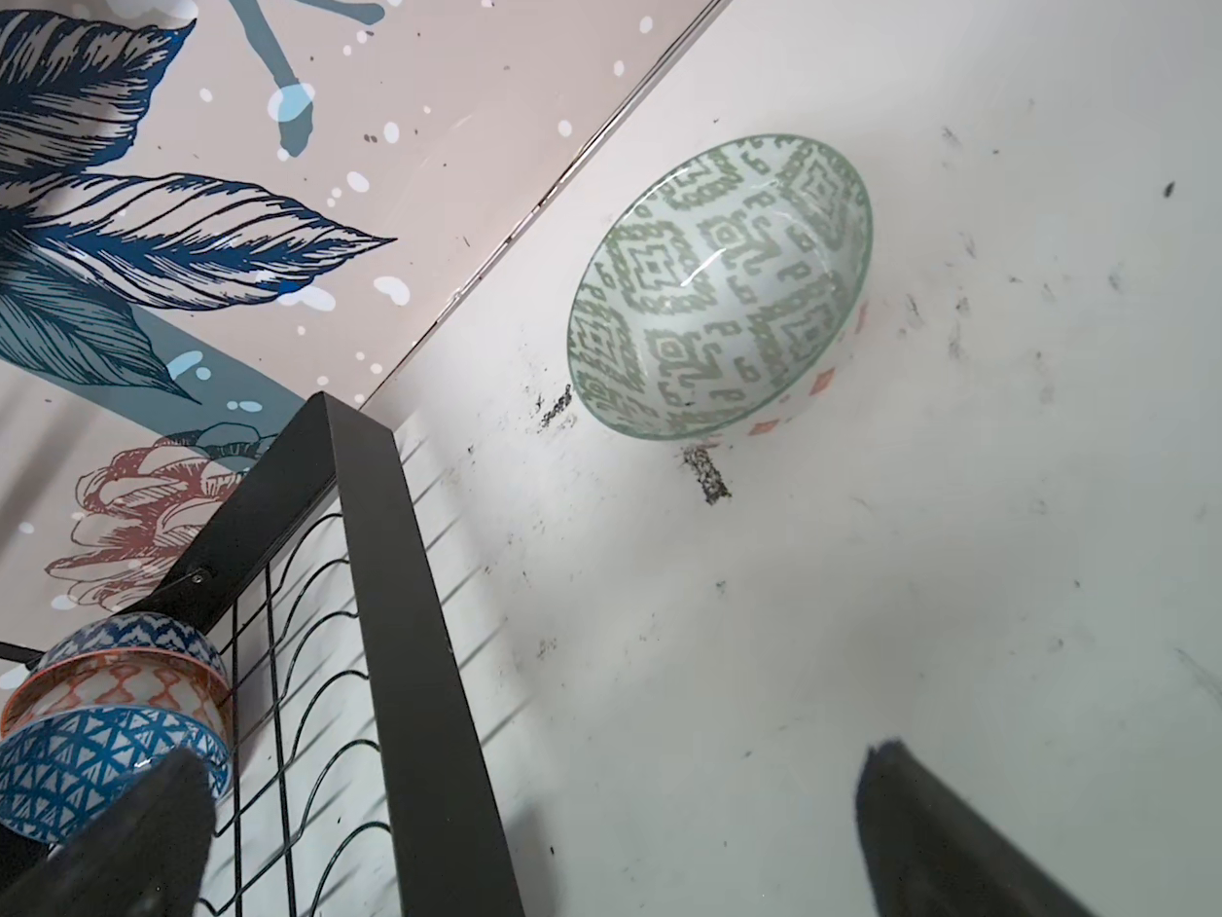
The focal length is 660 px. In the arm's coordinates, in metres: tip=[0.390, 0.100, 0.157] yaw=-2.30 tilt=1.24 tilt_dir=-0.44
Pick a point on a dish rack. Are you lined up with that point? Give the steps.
Dish rack: at (288, 897)
Going straight down, the gripper lands at: (863, 859)
Error right in the image ≈ -0.241 m
Error up in the image ≈ 0.002 m
Image right, in the arm's axes = (cos(yaw), sin(yaw)) = (cos(-2.30), sin(-2.30)) = (-0.666, -0.746)
Image up, in the arm's axes = (-sin(yaw), cos(yaw)) = (0.746, -0.666)
Move = error right × image right + error up × image up = -0.241 × (-0.666, -0.746) + 0.002 × (0.746, -0.666) = (0.162, 0.178) m
Target = tip + move = (0.390, 0.100) + (0.162, 0.178) = (0.552, 0.278) m
Length of the move = √(0.162² + 0.178²) = 0.241 m
Lined up (within 0.02 m)? 0.241 ≥ 0.02, so no
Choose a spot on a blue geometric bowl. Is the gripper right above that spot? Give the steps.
Blue geometric bowl: at (67, 763)
Going straight down, the gripper lands at: (863, 859)
Error right in the image ≈ -0.363 m
Error up in the image ≈ 0.059 m
Image right, in the arm's axes = (cos(yaw), sin(yaw)) = (cos(-2.30), sin(-2.30)) = (-0.666, -0.746)
Image up, in the arm's axes = (-sin(yaw), cos(yaw)) = (0.746, -0.666)
Move = error right × image right + error up × image up = -0.363 × (-0.666, -0.746) + 0.059 × (0.746, -0.666) = (0.286, 0.232) m
Target = tip + move = (0.390, 0.100) + (0.286, 0.232) = (0.676, 0.332) m
Length of the move = √(0.286² + 0.232²) = 0.368 m
Lined up (within 0.02 m)? 0.368 ≥ 0.02, so no
